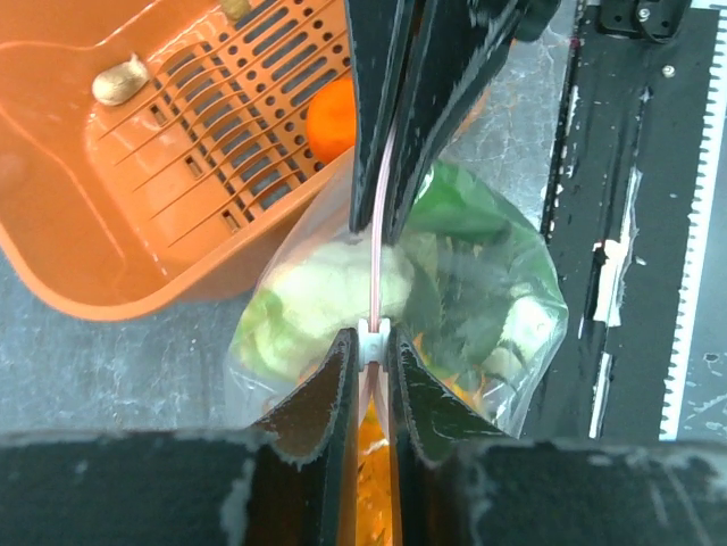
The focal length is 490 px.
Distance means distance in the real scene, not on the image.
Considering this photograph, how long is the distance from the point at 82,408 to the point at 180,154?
25.7 cm

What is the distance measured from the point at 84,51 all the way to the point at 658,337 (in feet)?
1.789

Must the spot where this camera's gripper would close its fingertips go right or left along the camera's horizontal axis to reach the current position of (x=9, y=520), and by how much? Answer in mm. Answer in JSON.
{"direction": "left", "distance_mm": 25}

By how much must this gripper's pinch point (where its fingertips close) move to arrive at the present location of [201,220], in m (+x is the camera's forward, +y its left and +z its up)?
(0.298, 0.149, 0.067)

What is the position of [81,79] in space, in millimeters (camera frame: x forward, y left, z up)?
(443, 251, 172)

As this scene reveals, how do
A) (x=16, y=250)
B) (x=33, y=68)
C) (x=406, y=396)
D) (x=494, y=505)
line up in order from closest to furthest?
(x=494, y=505)
(x=406, y=396)
(x=16, y=250)
(x=33, y=68)

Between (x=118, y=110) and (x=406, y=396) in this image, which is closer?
(x=406, y=396)

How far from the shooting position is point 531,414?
16.06 inches

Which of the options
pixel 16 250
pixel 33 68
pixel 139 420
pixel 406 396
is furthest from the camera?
pixel 139 420

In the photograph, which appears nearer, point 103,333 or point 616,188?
point 616,188

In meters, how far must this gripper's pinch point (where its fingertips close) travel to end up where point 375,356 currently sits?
0.032

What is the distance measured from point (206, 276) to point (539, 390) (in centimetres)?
28.5

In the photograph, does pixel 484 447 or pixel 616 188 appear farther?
pixel 616 188

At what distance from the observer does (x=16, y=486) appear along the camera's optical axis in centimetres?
3.2

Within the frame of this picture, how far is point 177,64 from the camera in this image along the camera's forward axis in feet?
1.536

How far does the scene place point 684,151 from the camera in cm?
40.9

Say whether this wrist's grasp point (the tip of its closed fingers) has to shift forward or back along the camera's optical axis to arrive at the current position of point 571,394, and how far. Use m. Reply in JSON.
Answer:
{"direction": "forward", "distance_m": 0.254}

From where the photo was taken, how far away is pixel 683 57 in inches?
16.39

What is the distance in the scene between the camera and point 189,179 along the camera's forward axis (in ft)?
1.487

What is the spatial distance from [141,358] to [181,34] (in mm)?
307

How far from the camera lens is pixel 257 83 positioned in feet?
1.493

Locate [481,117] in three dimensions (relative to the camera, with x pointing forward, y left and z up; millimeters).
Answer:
(440, -107, 140)

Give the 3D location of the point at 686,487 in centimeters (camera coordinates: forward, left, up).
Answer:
(3.0, -2.1, -1.4)

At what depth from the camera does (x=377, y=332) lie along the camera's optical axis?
0.138m

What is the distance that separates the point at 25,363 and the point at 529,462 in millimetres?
569

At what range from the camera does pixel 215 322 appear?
45.7 centimetres

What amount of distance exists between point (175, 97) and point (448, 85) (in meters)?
0.405
